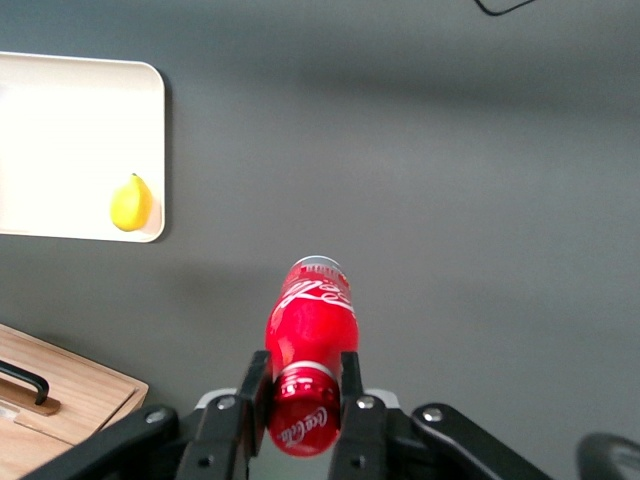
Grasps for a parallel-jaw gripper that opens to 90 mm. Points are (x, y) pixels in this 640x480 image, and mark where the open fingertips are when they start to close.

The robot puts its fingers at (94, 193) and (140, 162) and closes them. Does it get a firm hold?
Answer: No

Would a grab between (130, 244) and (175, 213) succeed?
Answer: No

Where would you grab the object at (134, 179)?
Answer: [[110, 190], [162, 201]]

